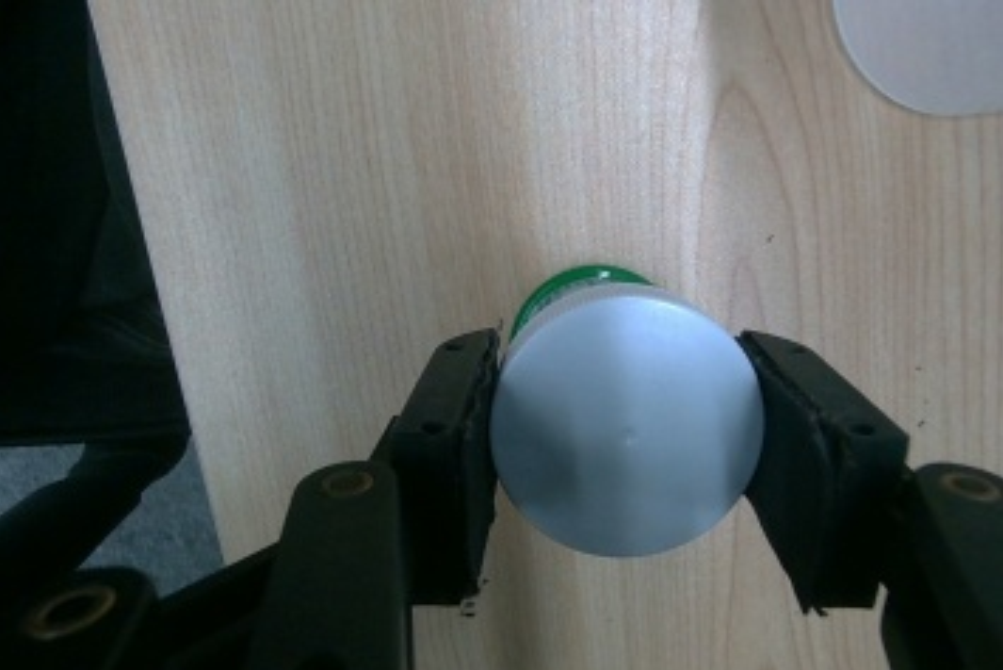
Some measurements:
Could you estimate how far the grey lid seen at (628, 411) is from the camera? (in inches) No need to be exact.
3 in
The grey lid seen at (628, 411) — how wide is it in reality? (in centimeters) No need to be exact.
3 cm
